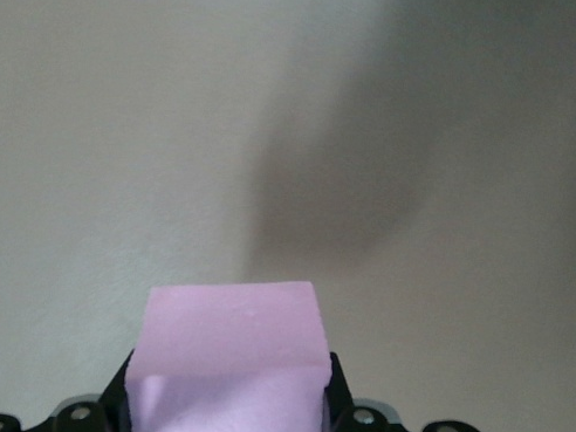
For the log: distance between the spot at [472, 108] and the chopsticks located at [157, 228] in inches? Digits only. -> Not in view
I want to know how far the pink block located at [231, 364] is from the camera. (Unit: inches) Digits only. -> 5.1
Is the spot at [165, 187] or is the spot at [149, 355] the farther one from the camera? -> spot at [165, 187]
